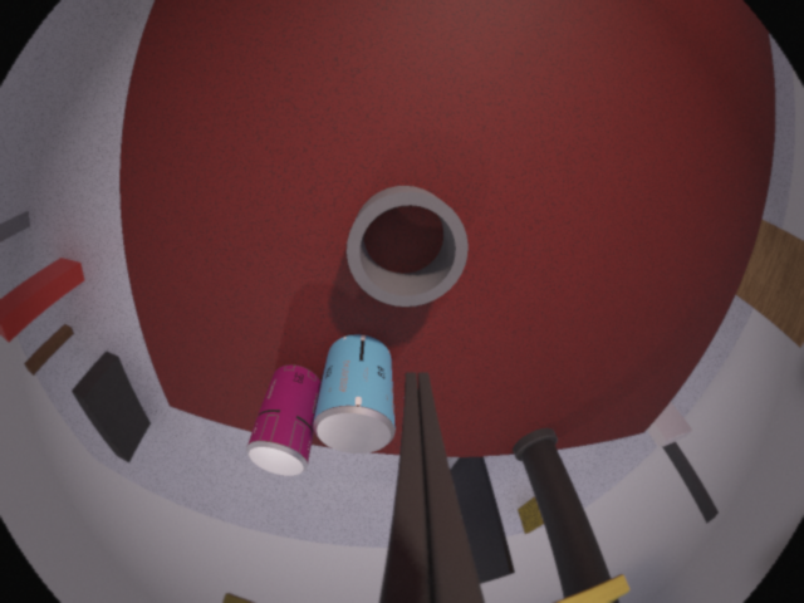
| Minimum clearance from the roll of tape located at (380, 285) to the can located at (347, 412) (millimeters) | 68 mm |
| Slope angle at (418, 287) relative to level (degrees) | 89° |
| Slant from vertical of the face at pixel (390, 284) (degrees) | 0° |
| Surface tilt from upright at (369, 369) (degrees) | 0° |
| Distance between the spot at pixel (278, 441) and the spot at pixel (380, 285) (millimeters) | 175 mm |
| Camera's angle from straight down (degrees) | 29° |
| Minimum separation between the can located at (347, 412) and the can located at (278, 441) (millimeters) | 24 mm |
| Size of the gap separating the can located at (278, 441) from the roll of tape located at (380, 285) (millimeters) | 148 mm |
